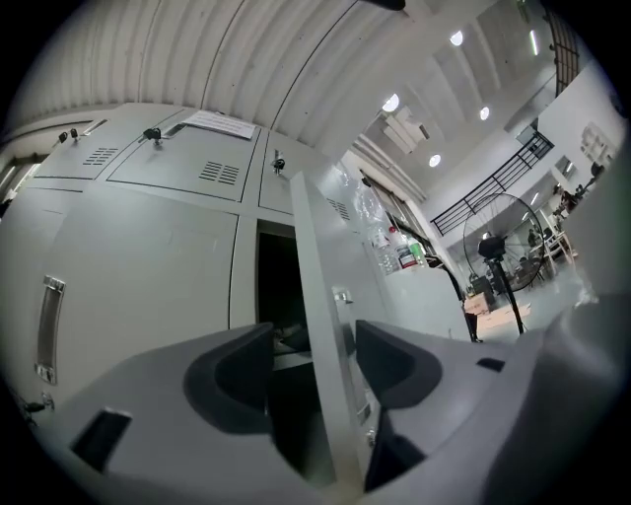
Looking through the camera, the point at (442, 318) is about 0.31 metres away.
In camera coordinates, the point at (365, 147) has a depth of 3.41 metres.
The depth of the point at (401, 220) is 3.31 metres.
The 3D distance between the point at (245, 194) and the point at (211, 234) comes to 0.10 metres.
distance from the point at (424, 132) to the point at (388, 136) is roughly 1.11 metres
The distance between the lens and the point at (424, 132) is 3.06 metres.
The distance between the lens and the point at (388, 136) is 3.43 metres.
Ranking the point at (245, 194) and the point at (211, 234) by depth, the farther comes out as the point at (245, 194).
